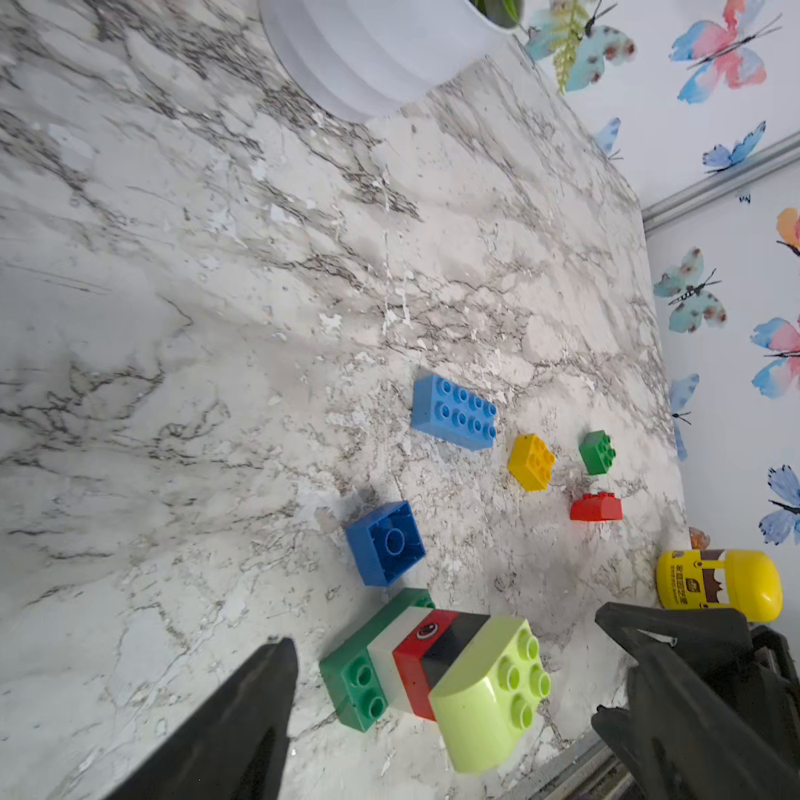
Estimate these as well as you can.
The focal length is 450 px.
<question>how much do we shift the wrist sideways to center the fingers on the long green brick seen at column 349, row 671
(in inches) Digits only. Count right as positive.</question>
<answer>-2.1</answer>
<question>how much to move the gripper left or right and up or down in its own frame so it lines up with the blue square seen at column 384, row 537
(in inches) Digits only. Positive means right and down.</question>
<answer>[-1.5, 3.0]</answer>
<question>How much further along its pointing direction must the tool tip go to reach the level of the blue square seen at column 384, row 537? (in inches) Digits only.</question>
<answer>4.8</answer>
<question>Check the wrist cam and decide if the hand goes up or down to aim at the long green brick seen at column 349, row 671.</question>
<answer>down</answer>
